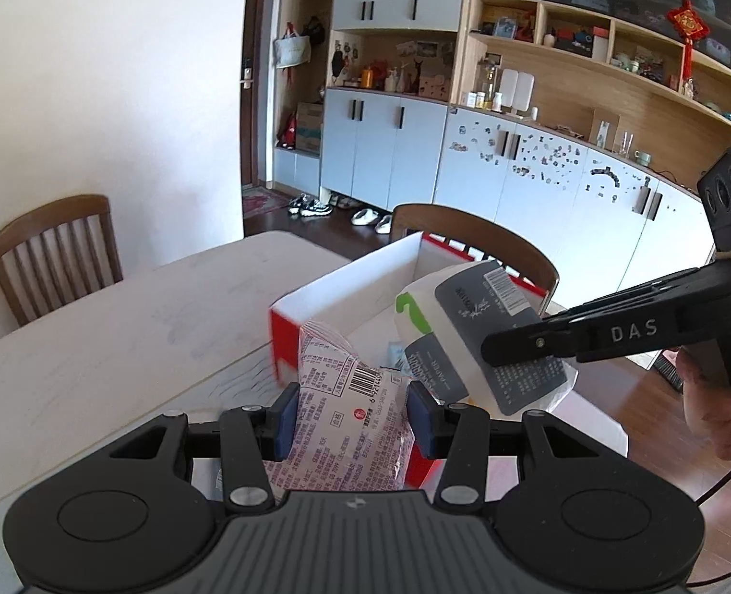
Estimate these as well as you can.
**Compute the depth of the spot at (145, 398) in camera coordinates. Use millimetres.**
Estimated at 349 mm.

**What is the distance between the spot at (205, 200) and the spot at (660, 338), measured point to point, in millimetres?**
1410 mm or so.

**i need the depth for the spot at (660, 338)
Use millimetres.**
94 mm from the camera.

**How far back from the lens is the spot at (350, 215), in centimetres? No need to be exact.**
Depth: 275 cm.

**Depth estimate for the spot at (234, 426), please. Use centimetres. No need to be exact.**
It's roughly 9 cm from the lens.

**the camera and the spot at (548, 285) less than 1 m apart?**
yep

